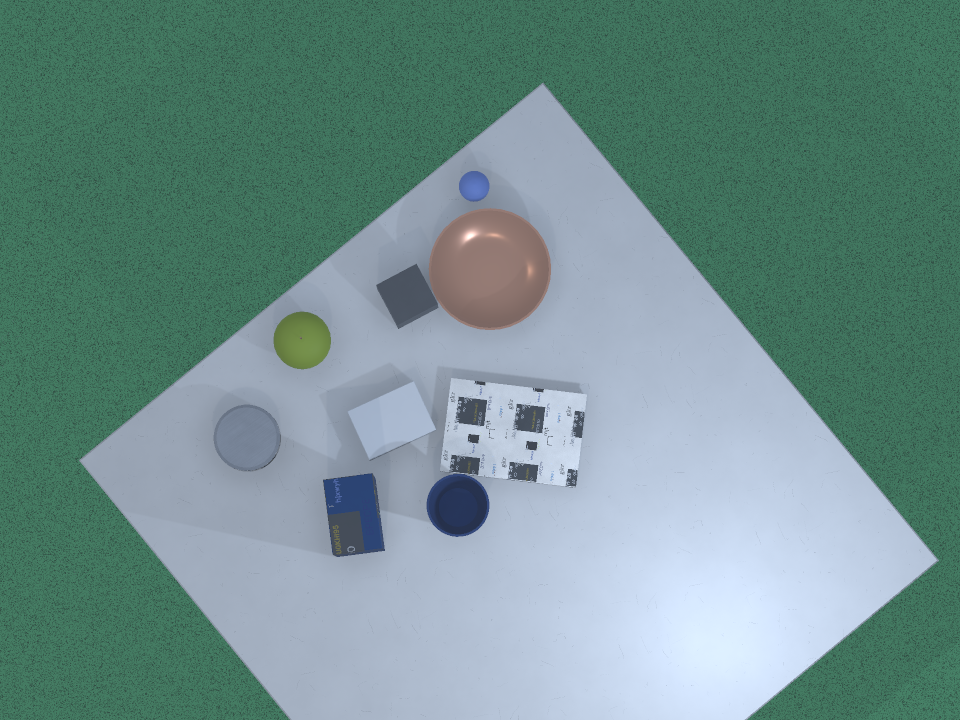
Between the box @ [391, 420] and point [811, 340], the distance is 0.89 m.
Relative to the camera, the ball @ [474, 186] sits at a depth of 4.68 m.
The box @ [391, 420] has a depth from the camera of 4.67 m.
